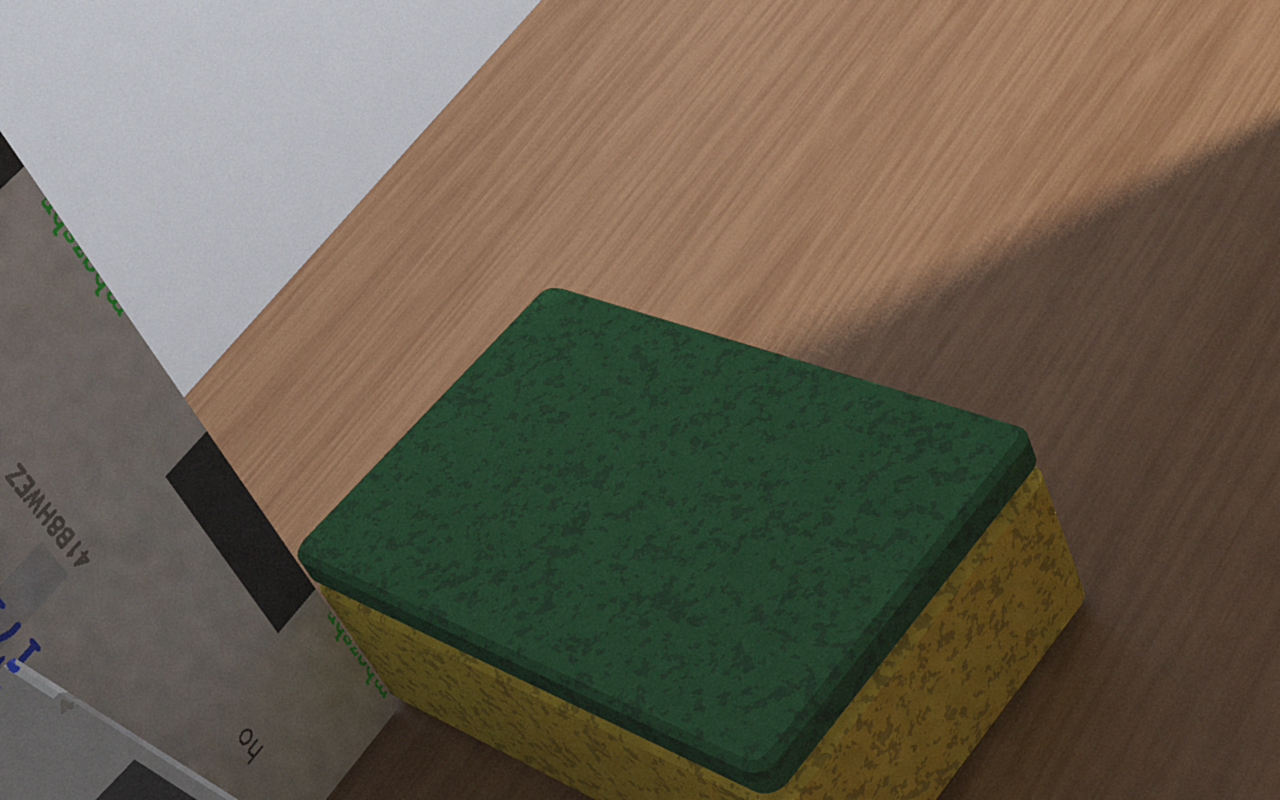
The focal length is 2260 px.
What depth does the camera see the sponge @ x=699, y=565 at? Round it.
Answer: 11 inches
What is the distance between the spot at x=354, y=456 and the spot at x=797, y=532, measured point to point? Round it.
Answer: 5 inches
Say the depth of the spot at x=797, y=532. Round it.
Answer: 11 inches
